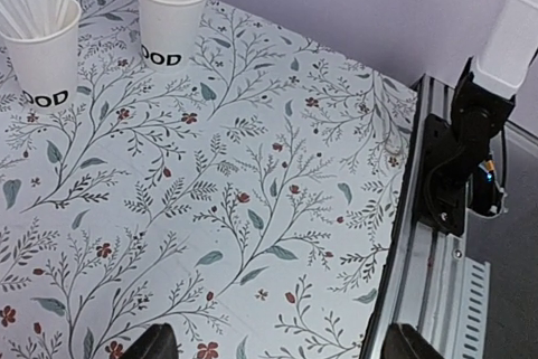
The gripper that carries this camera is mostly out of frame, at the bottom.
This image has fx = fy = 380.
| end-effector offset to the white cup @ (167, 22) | 13.0 cm to the left / 4.5 cm up / 36.4 cm forward |
